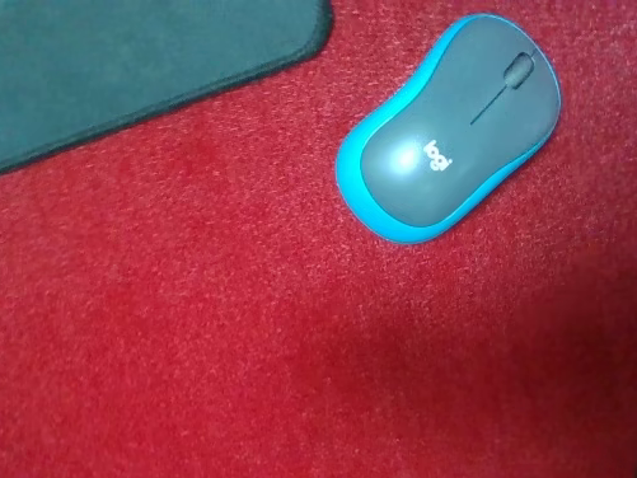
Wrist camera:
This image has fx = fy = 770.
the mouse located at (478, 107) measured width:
5.1 cm.
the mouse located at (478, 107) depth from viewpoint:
27.9 cm.
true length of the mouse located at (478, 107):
9.1 cm.
